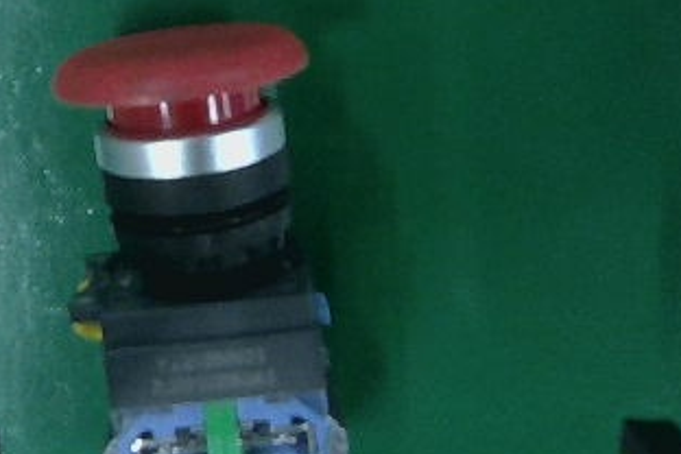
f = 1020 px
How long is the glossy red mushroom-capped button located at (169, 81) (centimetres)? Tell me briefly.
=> 4.0 cm or so.
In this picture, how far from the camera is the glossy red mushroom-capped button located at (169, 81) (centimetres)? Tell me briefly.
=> 15.3 cm, roughly.
